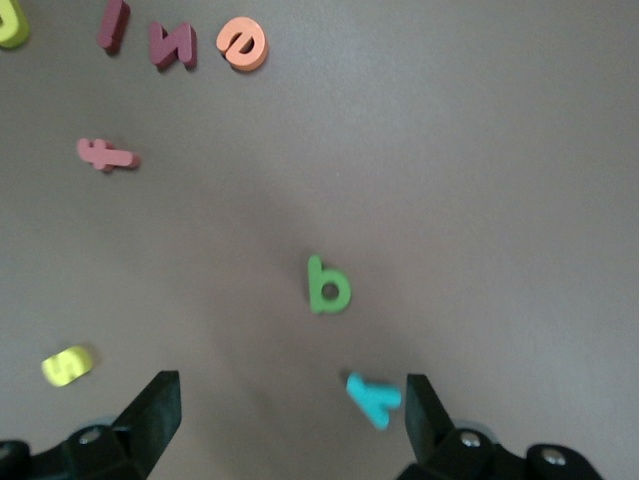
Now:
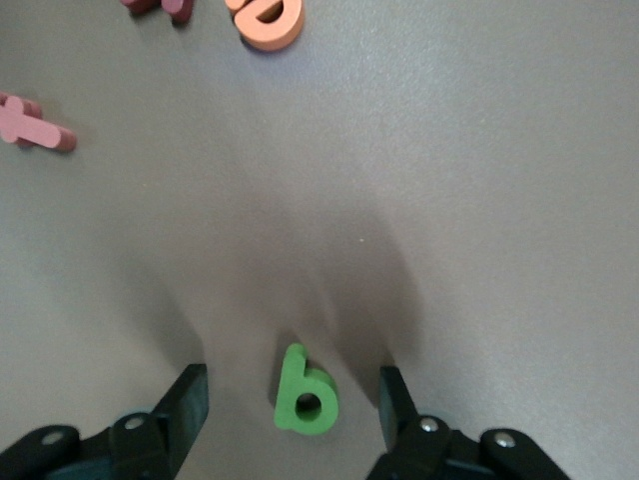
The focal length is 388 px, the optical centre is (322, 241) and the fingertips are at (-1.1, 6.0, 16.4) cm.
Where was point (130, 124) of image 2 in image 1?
[172, 139]
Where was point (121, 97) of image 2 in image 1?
[163, 123]
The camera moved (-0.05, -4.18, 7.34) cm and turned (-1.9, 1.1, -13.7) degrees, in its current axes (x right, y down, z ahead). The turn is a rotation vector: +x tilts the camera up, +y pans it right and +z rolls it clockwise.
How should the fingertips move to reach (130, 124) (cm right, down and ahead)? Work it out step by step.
Same point in image 1: (172, 139)
Lens distortion: small
Without the rotation = (172, 139) rotated by (1.9, -1.1, 13.7) degrees = (192, 90)
Parallax in x = 192 - 130 = 62 px
Pixels from centre = 192 - 322 = -130 px
Depth = (focal length × move right - pixels from centre × move ahead) / parallax = (388 × (-0.05) - (-130) × 7.34) / 62 = (-19.4 - (-954.2)) / 62 = 934.8 / 62 = 15.1 cm
Right of the camera = (x - centre x) × depth / focal length = (130 - 322) × 15.1 / 388 = -7.5 cm
Down from the camera = (y - centre y) × depth / focal length = (124 - 241) × 15.1 / 388 = -4.6 cm
From the fingertips = (right, down, depth) - fingertips = (-7.5, -4.6, 15.1) - (-1.1, 6.0, 16.4) = (-6.4, -10.6, -1.3) cm
Is that point where the fingertips would close? no
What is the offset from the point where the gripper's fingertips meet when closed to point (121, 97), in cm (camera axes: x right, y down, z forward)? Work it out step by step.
Same point in image 1: (163, 123)
Lens distortion: small
Without the rotation = (163, 123) rotated by (1.9, -1.1, 13.7) degrees = (187, 72)
Parallax in x = 187 - 121 = 66 px
Pixels from centre = 187 - 322 = -135 px
Depth = (focal length × move right - pixels from centre × move ahead) / parallax = (388 × (-0.05) - (-135) × 7.34) / 66 = (-19.4 - (-990.9)) / 66 = 971.5 / 66 = 14.7 cm
Right of the camera = (x - centre x) × depth / focal length = (121 - 322) × 14.7 / 388 = -7.6 cm
Down from the camera = (y - centre y) × depth / focal length = (97 - 241) × 14.7 / 388 = -5.5 cm
From the fingertips = (right, down, depth) - fingertips = (-7.6, -5.5, 14.7) - (-1.1, 6.0, 16.4) = (-6.5, -11.5, -1.7) cm
Is that point where the fingertips would close? no
